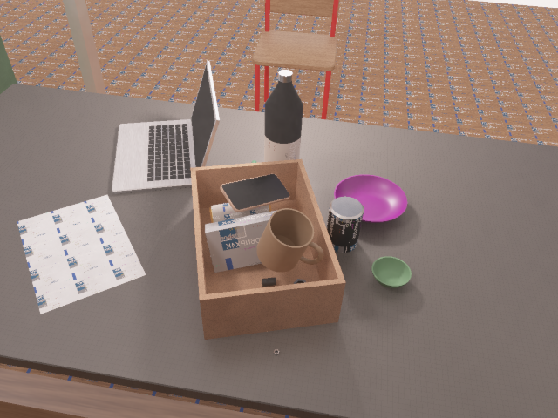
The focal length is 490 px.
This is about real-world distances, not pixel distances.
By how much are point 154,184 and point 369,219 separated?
54.3cm

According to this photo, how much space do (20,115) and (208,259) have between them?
85.6 cm

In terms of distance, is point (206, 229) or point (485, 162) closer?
point (206, 229)

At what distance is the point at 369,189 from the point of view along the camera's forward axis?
1246 mm

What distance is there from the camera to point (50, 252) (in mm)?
1063

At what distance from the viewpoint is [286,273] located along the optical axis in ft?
3.393

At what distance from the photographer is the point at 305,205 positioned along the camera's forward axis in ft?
3.611

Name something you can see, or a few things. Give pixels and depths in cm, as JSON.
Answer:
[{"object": "phone", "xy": [255, 192], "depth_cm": 105.8}, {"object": "box", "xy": [235, 241], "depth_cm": 99.2}, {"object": "bowl", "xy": [374, 197], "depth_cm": 123.2}, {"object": "laptop", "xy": [166, 146], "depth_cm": 135.4}]

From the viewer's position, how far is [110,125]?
1.448 meters

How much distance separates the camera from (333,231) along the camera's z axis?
1054 mm

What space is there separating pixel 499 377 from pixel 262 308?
442 millimetres

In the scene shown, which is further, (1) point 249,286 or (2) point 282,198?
(2) point 282,198

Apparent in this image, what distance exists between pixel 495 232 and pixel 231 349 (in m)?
0.686

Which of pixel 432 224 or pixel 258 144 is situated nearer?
pixel 432 224

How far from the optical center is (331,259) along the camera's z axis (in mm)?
912

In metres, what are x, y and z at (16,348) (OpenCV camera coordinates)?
(-0.479, 0.255, 0.884)

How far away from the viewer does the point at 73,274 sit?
101.7cm

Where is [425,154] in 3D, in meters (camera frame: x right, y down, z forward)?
(0.420, -0.156, 1.388)
